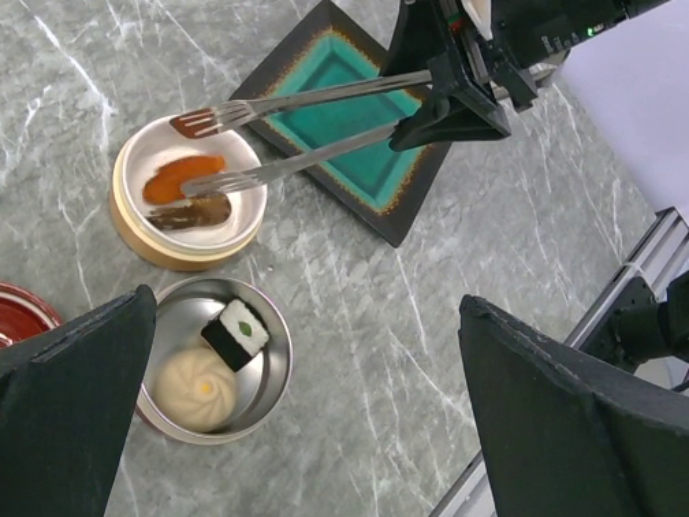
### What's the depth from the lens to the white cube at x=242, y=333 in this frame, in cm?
~38.7cm

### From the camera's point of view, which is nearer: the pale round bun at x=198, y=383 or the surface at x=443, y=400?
the pale round bun at x=198, y=383

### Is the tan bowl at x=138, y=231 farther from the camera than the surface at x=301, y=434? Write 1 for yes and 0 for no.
0

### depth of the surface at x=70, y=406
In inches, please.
~4.0in

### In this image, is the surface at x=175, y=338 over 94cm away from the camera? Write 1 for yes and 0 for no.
0

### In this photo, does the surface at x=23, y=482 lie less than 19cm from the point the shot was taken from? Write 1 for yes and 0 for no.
1

